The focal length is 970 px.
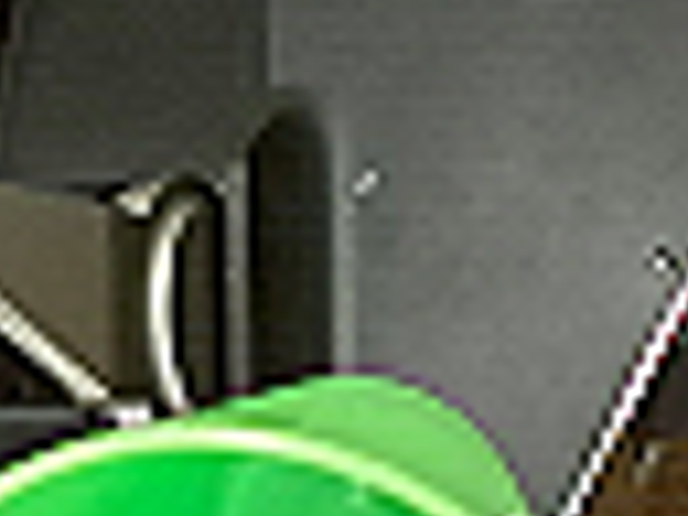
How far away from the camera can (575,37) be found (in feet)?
1.435

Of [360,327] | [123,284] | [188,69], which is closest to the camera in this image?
[123,284]

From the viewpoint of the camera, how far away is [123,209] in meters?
0.392

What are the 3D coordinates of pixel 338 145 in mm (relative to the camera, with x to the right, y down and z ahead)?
(-2, -54, 461)

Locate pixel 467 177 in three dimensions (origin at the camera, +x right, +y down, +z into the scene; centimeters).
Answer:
(5.7, -3.7, 43.7)

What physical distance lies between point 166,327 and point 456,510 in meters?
0.273

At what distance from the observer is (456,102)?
448 mm

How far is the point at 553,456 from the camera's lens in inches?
15.54

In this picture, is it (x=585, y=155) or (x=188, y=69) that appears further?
(x=188, y=69)

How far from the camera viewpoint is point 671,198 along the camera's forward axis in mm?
404

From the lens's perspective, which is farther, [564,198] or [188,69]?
[188,69]

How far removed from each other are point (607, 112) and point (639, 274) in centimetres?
7.5

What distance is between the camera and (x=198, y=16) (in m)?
0.552

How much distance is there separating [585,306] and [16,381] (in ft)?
0.746

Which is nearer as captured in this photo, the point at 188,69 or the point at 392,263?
the point at 392,263

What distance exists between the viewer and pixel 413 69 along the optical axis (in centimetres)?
45.9

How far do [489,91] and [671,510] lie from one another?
36.7 cm

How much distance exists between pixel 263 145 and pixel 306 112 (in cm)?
2.6

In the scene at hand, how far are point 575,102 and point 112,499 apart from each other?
332 millimetres

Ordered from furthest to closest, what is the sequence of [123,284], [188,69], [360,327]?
[188,69]
[360,327]
[123,284]

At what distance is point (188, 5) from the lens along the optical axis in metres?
0.559

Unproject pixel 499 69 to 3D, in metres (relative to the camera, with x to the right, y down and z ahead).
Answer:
(0.073, -0.087, 0.445)

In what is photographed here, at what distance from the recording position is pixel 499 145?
1.431 feet
